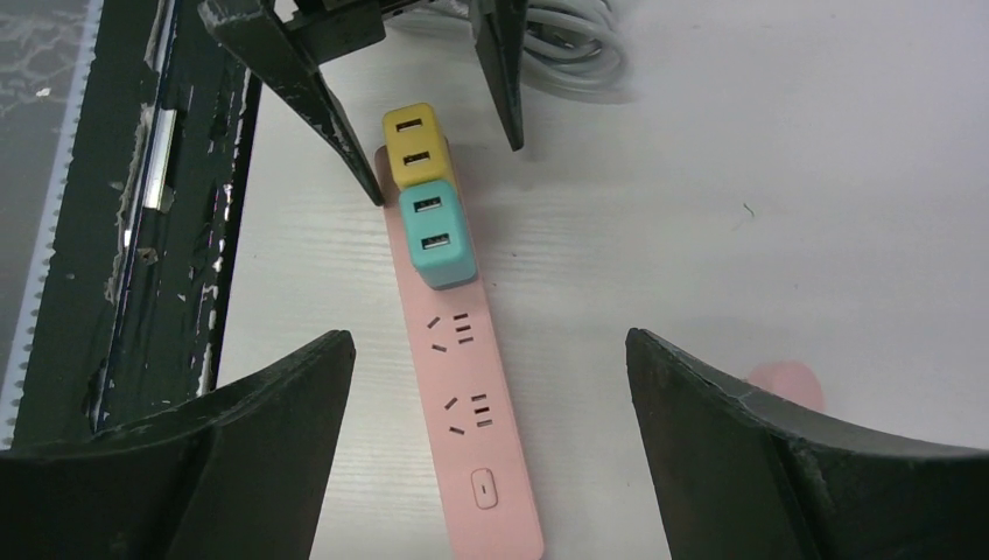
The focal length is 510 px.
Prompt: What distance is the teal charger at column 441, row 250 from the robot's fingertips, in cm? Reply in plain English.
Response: About 8.0 cm straight-line.

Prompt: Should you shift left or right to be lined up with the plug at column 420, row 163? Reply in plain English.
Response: Easy: left.

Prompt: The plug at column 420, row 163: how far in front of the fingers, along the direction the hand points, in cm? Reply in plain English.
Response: 10.8 cm along the approach axis.

